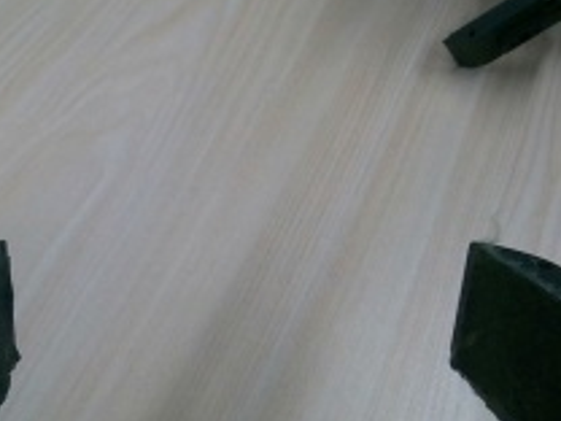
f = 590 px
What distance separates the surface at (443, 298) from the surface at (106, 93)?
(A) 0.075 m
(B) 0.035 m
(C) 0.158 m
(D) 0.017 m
C
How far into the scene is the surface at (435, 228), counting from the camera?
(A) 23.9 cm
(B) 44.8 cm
A
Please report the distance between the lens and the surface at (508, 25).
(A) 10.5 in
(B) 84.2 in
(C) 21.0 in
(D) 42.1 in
A
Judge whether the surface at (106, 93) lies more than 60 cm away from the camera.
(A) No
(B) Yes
A
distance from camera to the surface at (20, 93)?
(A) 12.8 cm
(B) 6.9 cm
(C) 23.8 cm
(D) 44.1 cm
C
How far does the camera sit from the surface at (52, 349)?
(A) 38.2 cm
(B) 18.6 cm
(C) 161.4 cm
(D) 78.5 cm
B
